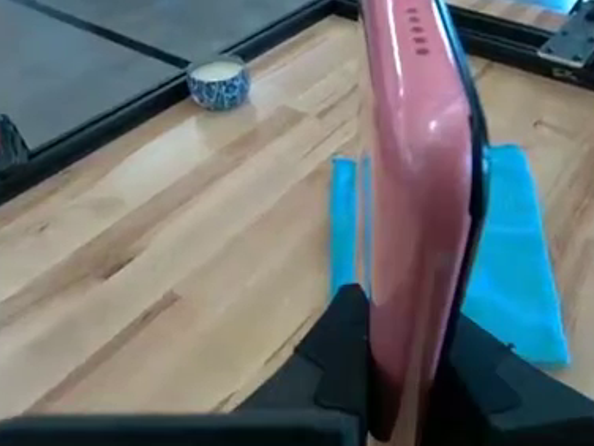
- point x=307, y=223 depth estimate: 16.0 inches
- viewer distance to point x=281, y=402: 2.4 inches
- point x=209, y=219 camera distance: 16.5 inches
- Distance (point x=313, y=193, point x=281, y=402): 14.8 inches
